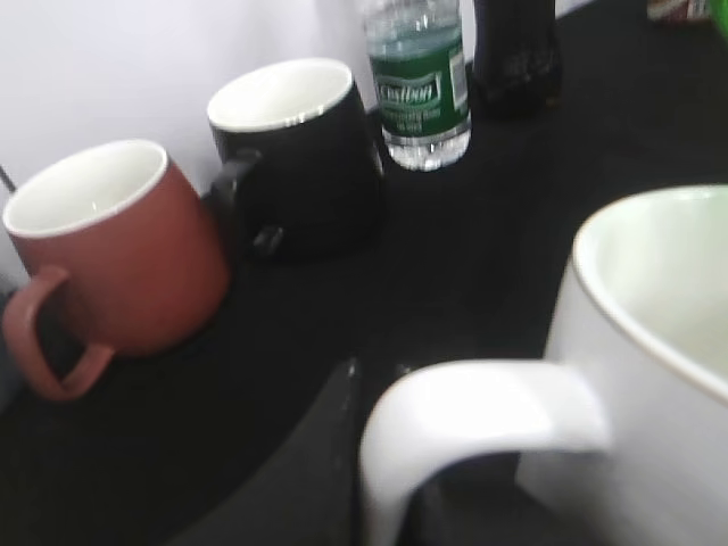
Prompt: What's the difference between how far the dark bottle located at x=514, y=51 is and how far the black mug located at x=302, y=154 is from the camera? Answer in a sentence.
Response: It's 78mm farther away.

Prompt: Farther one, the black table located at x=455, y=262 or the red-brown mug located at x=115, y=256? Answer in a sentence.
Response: The black table is further.

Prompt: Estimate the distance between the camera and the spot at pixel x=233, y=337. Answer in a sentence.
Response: I'd say 242mm.

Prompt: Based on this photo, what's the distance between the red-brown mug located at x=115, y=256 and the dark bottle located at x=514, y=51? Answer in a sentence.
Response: It comes to 239mm.

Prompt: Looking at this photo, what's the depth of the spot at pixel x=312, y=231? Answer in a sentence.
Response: It's roughly 262mm from the lens.

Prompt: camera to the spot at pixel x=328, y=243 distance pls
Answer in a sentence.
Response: The depth is 267mm.

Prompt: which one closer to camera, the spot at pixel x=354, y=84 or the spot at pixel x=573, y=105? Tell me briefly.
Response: The spot at pixel x=354, y=84, I think.

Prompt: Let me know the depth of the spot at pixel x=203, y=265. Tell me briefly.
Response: 245mm, roughly.

